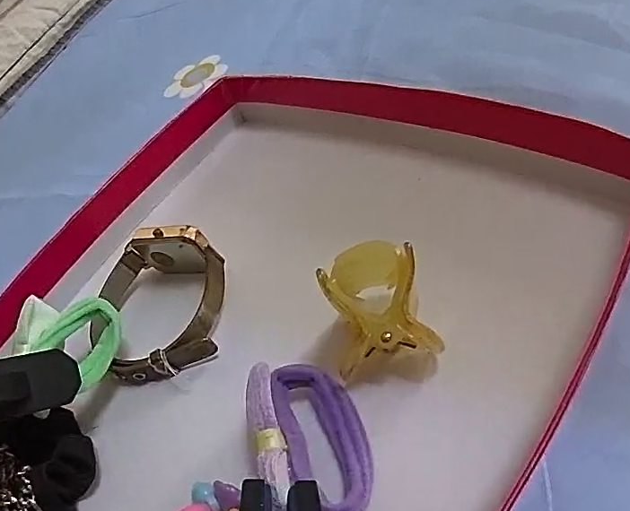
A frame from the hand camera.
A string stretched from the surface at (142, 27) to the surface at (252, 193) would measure 312 millimeters.
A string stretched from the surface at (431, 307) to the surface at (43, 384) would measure 127 millimeters.
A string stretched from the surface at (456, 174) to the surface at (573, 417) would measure 106 millimeters.
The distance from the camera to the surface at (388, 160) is 227 millimeters.
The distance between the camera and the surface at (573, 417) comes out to 135 millimeters.
